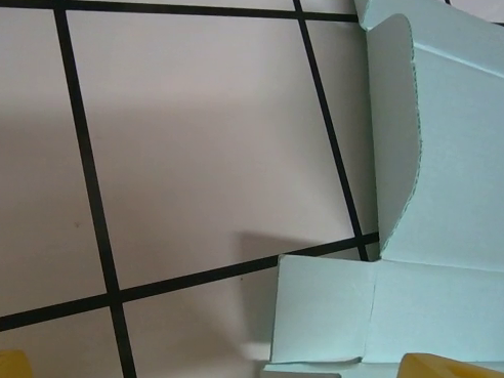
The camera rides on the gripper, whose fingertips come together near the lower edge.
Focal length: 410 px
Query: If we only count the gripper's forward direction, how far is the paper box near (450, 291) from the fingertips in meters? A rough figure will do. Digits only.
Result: 0.08
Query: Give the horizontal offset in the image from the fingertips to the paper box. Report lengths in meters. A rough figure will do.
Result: 0.11 to the right
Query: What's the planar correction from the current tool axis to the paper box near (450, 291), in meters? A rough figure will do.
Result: 0.11 to the right; 0.03 down
